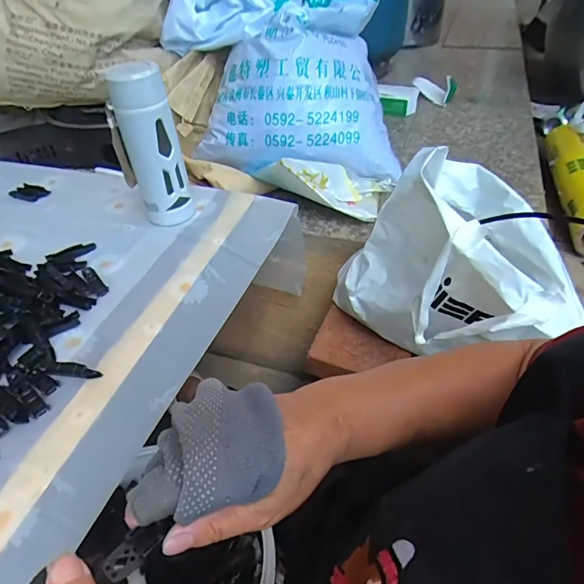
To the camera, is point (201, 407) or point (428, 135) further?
point (428, 135)

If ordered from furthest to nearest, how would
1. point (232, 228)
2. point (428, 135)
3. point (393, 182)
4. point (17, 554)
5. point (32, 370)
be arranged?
point (428, 135)
point (393, 182)
point (232, 228)
point (32, 370)
point (17, 554)

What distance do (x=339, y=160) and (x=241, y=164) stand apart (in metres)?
0.196

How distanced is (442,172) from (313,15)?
0.456 meters

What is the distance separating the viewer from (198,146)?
0.919 metres

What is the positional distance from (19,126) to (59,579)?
0.986 m

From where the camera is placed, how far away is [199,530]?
232 millimetres

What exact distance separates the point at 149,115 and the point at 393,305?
0.390 metres

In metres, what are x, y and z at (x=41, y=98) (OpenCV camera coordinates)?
(-0.487, -0.377, 0.852)

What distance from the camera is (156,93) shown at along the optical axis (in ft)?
1.744

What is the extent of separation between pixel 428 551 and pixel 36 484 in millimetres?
334

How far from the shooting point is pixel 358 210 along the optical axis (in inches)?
30.58

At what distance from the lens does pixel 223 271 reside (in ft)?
1.904

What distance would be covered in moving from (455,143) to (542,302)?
713 mm

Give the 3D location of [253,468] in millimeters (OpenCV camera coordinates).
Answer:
(-20, 93, 229)

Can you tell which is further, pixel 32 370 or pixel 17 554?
pixel 32 370

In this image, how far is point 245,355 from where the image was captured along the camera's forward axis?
1.080 metres

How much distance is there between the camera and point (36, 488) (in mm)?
377

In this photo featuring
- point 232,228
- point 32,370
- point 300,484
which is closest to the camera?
point 300,484

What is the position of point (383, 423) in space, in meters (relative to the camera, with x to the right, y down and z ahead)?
(0.060, 0.087, 0.288)

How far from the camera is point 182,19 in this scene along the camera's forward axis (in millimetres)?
868

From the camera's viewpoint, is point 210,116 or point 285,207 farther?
point 210,116

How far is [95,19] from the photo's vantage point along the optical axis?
77.9 cm
